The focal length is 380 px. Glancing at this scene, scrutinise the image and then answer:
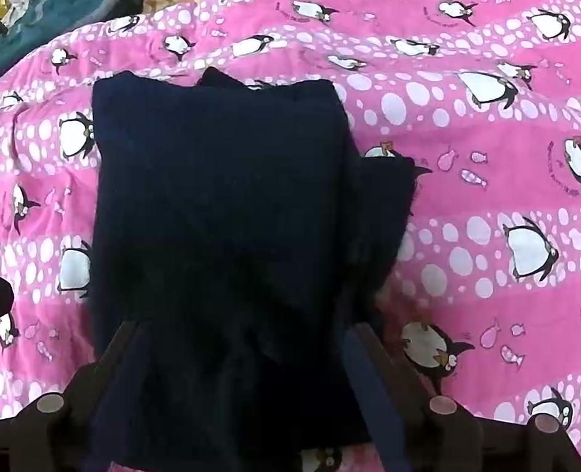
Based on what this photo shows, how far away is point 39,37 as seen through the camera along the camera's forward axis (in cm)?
48.1

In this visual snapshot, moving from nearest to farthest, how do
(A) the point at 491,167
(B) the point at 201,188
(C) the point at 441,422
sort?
1. (C) the point at 441,422
2. (B) the point at 201,188
3. (A) the point at 491,167

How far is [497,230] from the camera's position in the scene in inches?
10.12

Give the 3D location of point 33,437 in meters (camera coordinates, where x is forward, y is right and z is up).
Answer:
(0.058, -0.053, -0.044)

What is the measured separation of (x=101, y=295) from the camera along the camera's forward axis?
0.767ft

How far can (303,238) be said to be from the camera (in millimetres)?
216

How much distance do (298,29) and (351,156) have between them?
0.241m

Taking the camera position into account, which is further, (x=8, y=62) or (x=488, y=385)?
(x=8, y=62)

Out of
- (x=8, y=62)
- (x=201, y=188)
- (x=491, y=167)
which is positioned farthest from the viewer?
(x=8, y=62)

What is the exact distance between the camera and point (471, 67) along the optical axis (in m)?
0.298

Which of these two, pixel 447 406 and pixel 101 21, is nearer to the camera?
pixel 447 406

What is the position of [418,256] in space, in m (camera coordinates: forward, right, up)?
(0.267, 0.094, -0.015)

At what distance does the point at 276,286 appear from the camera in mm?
213

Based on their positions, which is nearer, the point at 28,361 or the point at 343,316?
the point at 343,316

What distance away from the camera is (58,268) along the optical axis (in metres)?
0.300

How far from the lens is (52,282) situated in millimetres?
297

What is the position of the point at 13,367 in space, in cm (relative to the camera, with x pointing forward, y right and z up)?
(27.0, -25.5, -12.7)

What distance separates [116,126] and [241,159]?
0.110m

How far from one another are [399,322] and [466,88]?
0.185 meters

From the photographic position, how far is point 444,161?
0.910 ft

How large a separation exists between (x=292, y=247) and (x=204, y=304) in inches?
2.39

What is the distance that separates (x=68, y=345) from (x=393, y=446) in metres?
0.294

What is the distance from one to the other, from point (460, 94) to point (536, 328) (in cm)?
18.4
